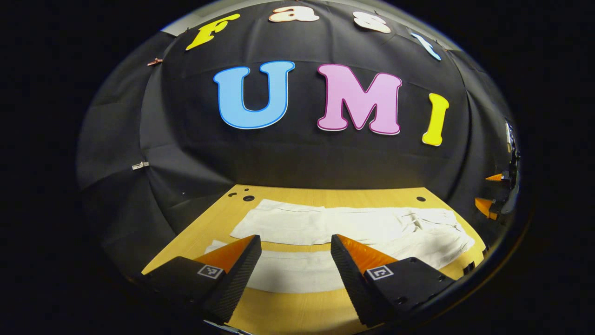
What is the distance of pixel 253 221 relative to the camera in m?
0.45

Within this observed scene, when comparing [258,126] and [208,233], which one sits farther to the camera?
[258,126]

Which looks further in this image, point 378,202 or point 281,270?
point 378,202

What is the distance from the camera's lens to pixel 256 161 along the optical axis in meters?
0.60

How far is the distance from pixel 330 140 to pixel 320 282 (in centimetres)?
49.7

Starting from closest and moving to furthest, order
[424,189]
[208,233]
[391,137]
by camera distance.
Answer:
[208,233] → [391,137] → [424,189]

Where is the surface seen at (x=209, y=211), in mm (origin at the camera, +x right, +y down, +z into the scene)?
(-336, 176, 476)

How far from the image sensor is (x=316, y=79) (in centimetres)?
41.3

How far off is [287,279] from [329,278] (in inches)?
3.53

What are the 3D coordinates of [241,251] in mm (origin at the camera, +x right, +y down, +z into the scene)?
(-51, 82, 109)

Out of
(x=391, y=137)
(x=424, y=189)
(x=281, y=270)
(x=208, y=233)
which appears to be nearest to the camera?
(x=281, y=270)

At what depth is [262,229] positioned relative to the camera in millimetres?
411

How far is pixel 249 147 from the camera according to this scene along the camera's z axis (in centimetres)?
56.4

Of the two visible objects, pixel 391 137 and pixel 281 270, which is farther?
pixel 391 137

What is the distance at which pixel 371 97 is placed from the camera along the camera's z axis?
0.42 metres

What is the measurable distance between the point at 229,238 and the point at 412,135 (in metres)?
0.79

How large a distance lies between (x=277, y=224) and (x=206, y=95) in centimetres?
61.7

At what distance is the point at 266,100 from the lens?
17.77 inches

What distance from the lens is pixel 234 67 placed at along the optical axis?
15.13 inches

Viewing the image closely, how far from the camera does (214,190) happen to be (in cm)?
69.3

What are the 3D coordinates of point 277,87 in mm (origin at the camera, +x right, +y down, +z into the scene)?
(-67, -318, 427)

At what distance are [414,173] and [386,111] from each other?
366 mm

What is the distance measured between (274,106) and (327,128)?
8.12 inches
